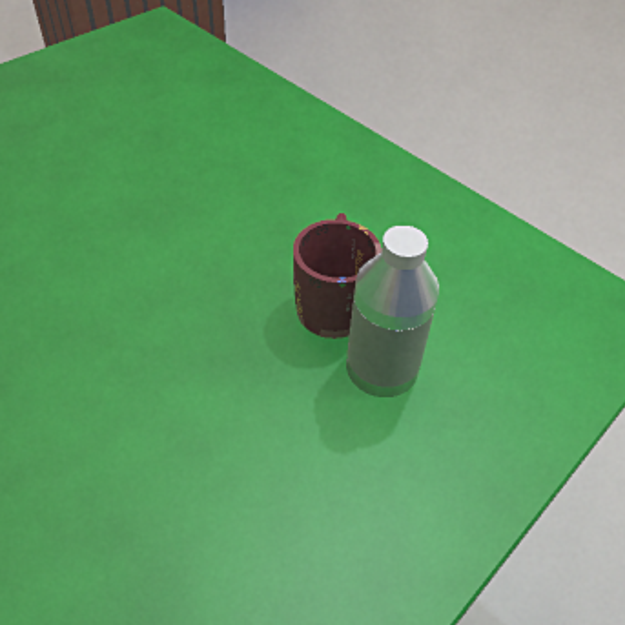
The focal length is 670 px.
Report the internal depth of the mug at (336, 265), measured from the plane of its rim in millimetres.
About 73 mm
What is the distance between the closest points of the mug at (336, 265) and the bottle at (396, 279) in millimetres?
About 6 mm
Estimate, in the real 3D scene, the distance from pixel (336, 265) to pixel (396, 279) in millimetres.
About 148 mm
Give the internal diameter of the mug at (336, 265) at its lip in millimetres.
About 63 mm
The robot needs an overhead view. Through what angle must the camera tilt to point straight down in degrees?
About 40°
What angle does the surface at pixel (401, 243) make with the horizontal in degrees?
About 1°
